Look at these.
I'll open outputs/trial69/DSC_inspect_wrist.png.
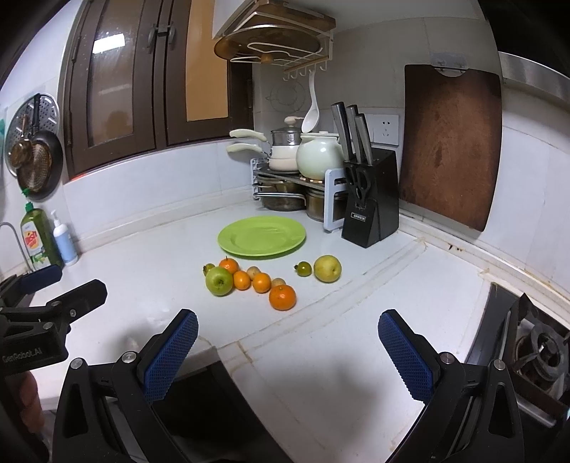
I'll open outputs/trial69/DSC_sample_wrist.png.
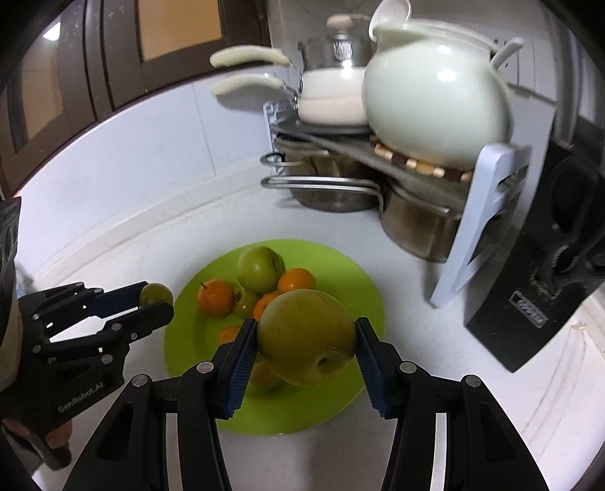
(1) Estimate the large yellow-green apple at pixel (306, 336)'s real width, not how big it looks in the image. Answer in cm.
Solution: About 4.7 cm
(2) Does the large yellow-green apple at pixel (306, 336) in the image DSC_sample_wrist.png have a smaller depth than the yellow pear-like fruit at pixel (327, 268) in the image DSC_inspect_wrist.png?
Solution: Yes
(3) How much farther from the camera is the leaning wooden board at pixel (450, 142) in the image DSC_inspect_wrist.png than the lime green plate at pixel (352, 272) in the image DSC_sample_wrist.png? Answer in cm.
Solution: 12.9 cm
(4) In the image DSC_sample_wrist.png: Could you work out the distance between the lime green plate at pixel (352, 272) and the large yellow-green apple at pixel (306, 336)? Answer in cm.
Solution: About 15.5 cm
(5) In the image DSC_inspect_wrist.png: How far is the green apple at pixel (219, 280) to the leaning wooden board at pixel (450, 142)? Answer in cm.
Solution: About 58.8 cm
